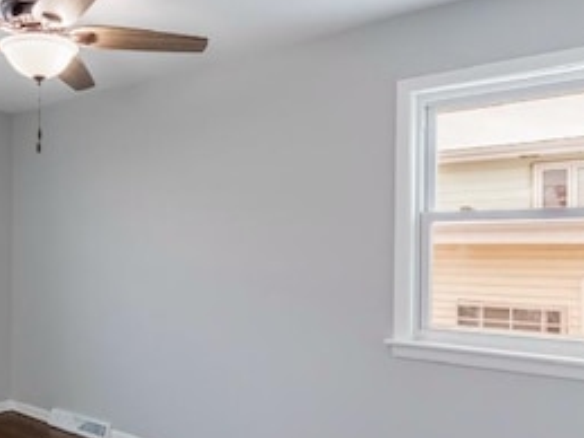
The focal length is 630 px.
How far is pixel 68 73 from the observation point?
2.68 metres

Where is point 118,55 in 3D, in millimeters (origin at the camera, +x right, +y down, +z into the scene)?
(-1049, -976, 3693)

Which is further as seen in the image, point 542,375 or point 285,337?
point 285,337

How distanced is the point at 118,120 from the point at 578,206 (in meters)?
2.86

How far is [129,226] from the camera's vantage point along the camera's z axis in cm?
435

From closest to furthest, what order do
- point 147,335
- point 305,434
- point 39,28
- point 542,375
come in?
point 39,28
point 542,375
point 305,434
point 147,335

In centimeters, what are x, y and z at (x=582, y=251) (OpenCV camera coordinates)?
(120, 15, 308)

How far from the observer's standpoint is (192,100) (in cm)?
408

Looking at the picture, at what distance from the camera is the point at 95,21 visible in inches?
124

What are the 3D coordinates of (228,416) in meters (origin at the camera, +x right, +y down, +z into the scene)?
(-0.40, 1.21, 3.83)

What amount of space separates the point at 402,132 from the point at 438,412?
53.8 inches

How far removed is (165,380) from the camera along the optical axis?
411cm

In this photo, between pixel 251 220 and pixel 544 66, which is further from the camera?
pixel 251 220

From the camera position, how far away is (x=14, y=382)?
489 cm

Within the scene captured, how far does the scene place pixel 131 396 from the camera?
4.25 meters

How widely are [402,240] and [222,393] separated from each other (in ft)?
4.79

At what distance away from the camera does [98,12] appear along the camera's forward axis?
3.03 meters

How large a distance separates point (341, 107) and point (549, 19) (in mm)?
977

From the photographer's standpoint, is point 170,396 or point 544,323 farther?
point 170,396

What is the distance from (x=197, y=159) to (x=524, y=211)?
1883mm

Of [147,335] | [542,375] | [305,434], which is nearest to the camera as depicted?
[542,375]

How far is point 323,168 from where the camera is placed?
11.7ft

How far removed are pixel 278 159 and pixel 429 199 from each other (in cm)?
86
